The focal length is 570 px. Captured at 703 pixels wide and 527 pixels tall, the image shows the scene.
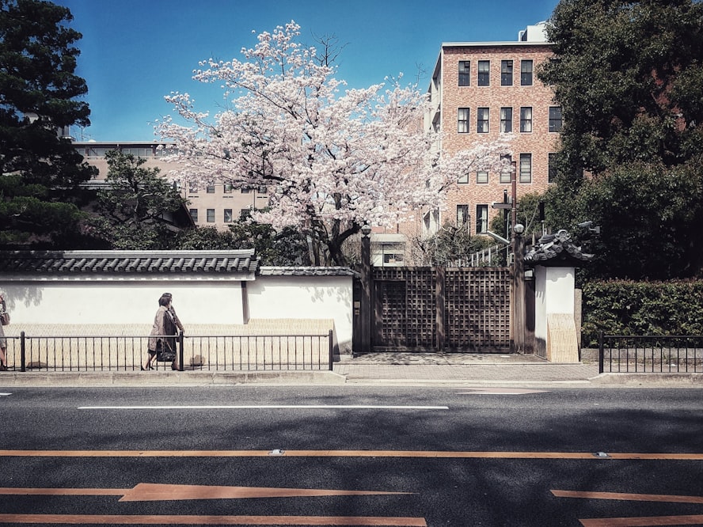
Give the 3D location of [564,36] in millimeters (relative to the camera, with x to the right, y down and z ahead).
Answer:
(7273, -7788, 19380)

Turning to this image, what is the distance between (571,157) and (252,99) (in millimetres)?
10507

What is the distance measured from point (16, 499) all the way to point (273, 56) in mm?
15961

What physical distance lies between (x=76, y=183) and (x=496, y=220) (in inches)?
1166

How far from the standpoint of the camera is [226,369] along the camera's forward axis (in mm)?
13278

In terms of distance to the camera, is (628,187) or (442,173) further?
(442,173)

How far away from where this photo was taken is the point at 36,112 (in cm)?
1628

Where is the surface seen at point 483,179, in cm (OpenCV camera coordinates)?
(1058, -677, 4548)

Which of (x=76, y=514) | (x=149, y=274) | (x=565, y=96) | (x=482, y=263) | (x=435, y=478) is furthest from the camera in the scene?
(x=482, y=263)

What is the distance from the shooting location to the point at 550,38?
19.8 meters

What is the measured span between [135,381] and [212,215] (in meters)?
64.0

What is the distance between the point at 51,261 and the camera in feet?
49.0

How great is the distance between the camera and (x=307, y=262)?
25.4m

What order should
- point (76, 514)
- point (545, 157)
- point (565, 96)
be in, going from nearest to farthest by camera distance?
point (76, 514), point (565, 96), point (545, 157)

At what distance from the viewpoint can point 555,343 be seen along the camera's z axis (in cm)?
1423

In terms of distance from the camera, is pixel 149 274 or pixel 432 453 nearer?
pixel 432 453

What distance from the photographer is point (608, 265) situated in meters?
18.7

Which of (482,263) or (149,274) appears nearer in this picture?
(149,274)

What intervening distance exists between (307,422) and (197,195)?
224ft

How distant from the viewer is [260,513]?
4.87 m

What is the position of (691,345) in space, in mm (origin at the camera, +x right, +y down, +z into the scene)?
(8694, 2094, 14480)

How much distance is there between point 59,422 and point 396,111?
15.7m

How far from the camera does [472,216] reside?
44.6m
